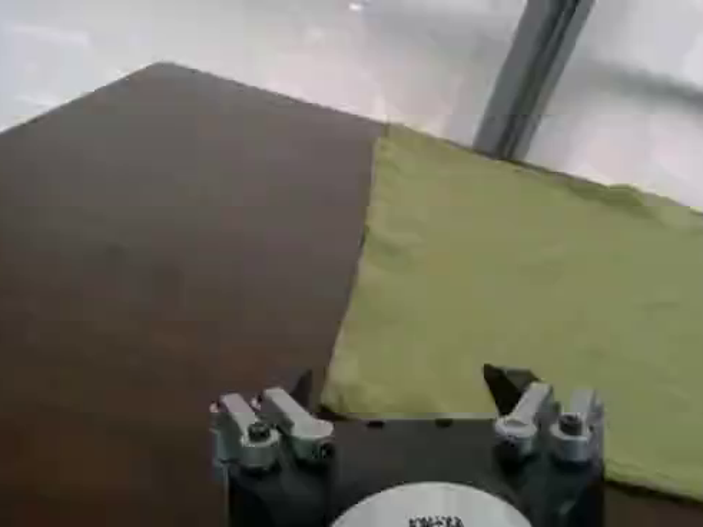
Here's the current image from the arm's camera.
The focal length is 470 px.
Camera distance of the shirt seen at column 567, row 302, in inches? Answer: 14.6
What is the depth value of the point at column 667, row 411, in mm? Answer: 294
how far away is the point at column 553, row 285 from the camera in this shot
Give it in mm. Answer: 386
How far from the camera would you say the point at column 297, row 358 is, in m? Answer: 0.265
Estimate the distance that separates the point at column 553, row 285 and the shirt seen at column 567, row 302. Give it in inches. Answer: 0.8
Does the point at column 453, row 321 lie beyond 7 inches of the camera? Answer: yes
